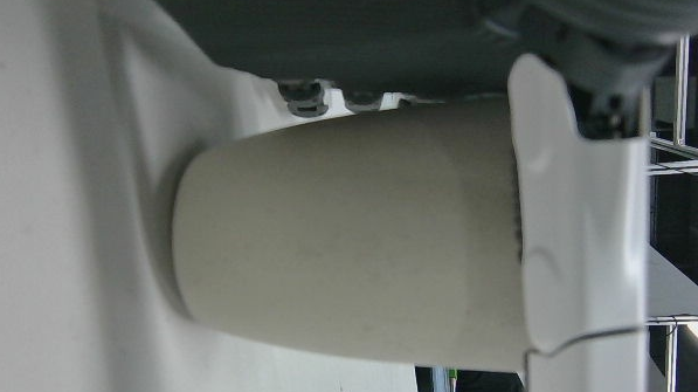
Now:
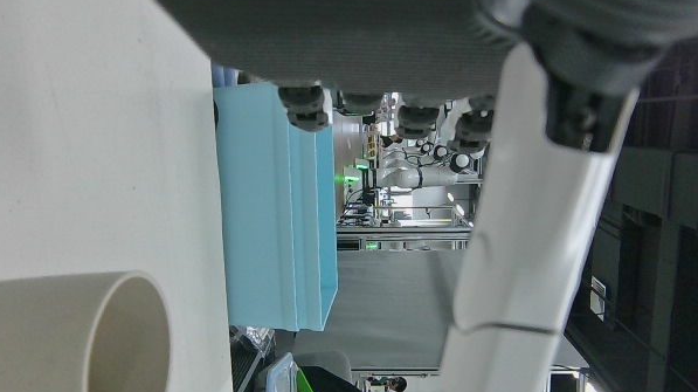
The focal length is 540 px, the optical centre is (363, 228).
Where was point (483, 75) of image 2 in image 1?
on the gripper
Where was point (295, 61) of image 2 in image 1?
on the gripper
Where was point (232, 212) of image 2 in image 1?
hidden
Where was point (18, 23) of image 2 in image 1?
out of view
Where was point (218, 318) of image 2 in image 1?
hidden
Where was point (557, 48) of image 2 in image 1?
on the gripper
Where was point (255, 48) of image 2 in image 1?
on the gripper
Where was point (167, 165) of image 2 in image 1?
hidden
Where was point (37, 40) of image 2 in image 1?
out of view
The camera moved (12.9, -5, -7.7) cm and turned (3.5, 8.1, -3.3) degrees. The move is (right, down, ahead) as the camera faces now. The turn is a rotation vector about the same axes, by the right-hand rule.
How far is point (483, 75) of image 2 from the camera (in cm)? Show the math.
Same point in image 1: it moves with the camera, so can't triangulate
Estimated depth ≈ 9.3 cm
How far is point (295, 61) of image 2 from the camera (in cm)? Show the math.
Same point in image 1: it moves with the camera, so can't triangulate
Estimated depth ≈ 8.8 cm
